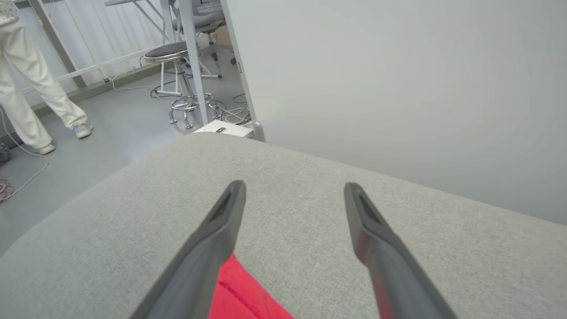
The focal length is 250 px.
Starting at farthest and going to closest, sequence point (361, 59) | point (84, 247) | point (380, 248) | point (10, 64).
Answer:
point (10, 64)
point (361, 59)
point (84, 247)
point (380, 248)

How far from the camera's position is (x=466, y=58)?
42.4 centimetres

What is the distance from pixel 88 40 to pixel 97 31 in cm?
13.5

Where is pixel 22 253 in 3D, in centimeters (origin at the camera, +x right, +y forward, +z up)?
(-46.8, 41.9, -16.8)

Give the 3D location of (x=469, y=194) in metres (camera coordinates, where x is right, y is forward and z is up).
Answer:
(0.416, 0.541, -0.078)

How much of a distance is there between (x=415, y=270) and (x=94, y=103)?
3.358 metres

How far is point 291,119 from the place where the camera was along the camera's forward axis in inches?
31.85

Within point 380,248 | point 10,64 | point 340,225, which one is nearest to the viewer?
point 380,248

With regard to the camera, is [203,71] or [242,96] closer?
[242,96]

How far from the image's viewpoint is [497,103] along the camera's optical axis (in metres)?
0.425

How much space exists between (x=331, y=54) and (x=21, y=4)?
311.1 centimetres

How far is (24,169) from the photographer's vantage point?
5.481 ft

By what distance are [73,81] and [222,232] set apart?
338.3cm

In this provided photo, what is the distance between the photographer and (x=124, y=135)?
1.793 metres

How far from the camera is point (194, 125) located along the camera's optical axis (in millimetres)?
1660

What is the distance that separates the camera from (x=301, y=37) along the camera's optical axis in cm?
61.6

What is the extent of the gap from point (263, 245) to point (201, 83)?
1174mm

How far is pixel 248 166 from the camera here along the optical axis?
49.5cm

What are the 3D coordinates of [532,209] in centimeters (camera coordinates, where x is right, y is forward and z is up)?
(49.8, 46.8, -9.9)

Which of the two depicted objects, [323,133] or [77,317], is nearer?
[77,317]

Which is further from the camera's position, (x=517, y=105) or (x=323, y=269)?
(x=517, y=105)

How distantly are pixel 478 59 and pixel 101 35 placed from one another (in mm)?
3374

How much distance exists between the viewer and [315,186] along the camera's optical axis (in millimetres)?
418
